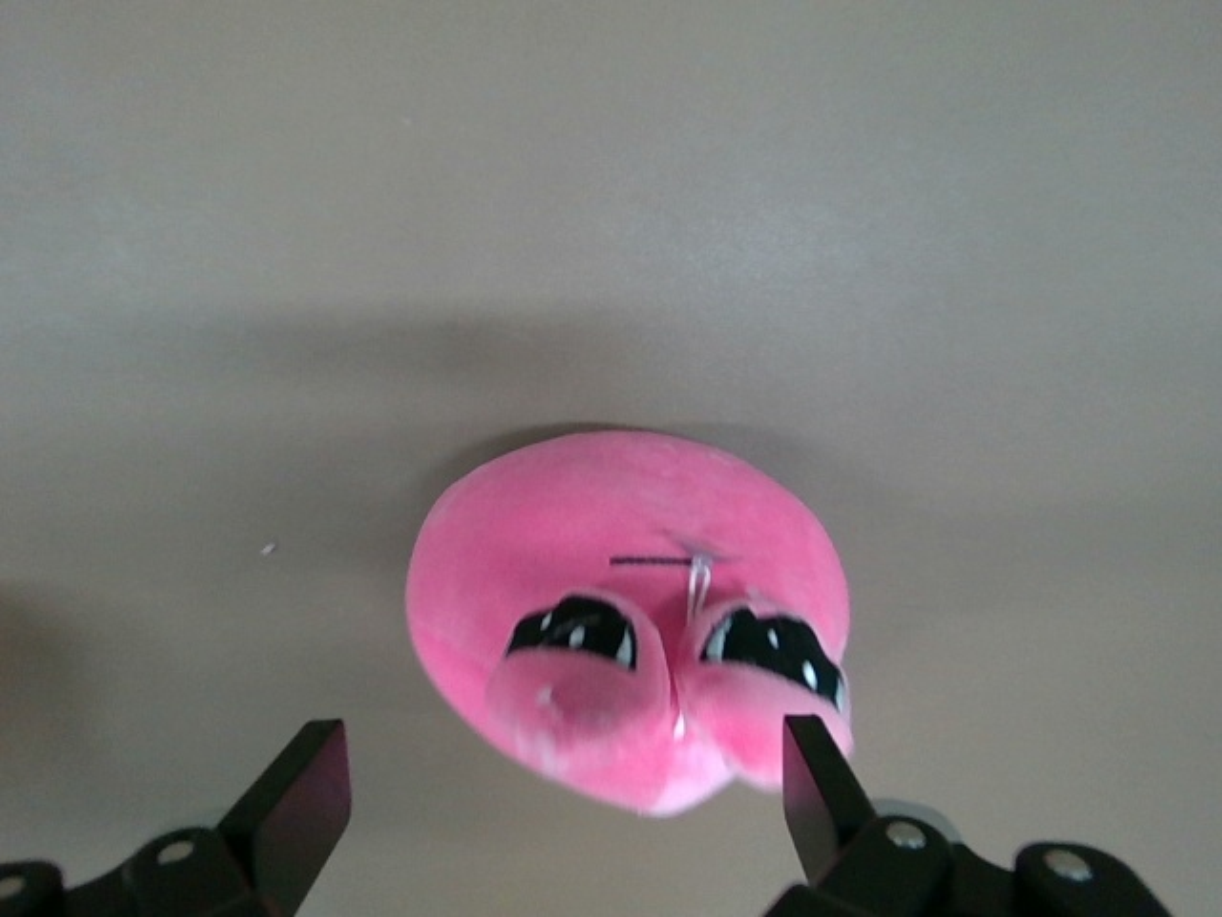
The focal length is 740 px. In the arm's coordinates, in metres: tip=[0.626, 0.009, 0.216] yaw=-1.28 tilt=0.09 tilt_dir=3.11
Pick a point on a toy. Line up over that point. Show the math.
Toy: pixel (631, 602)
Spot straight below the gripper: (581, 631)
Gap right in the image ≈ 0.015 m
Gap up in the image ≈ -0.003 m
Image right, in the arm's axes = (cos(yaw), sin(yaw)) = (cos(-1.28), sin(-1.28)) = (0.287, -0.958)
Image up, in the arm's axes = (-sin(yaw), cos(yaw)) = (0.958, 0.287)
Move = gap right * image right + gap up * image up = 0.015 * (0.287, -0.958) + (-0.003) * (0.958, 0.287) = (0.001, -0.015) m
Goal = tip + move = (0.626, 0.009) + (0.001, -0.015) = (0.627, -0.006) m
Length of the move = sqrt(0.001^2 + (-0.015)^2) = 0.015 m
Already lined up (within 0.02 m)? 0.015 < 0.02, so yes
